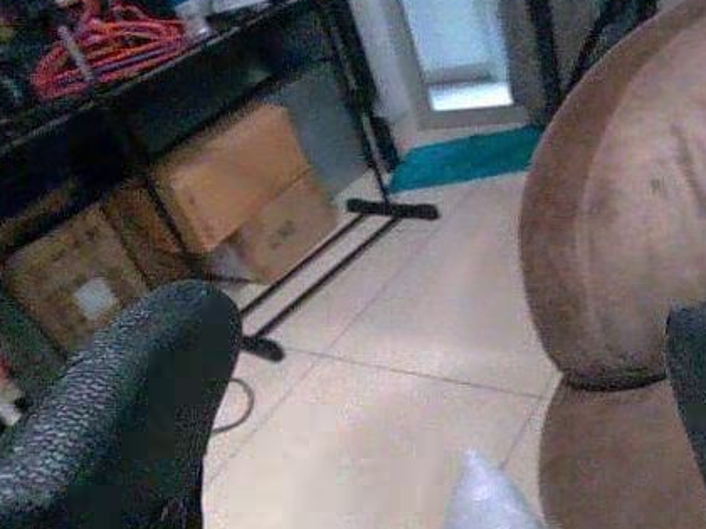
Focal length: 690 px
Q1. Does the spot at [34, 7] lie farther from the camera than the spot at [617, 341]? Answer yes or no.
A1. yes

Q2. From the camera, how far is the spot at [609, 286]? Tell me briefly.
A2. That's 25.6 inches.

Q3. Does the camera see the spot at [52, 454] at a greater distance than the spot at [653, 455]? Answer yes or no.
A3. no

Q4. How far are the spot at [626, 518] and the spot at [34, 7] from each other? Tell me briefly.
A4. It comes to 52.4 inches.

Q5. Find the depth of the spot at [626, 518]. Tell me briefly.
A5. 22.6 inches, roughly.

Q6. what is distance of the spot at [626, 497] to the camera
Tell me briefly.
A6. Close to 23.2 inches.

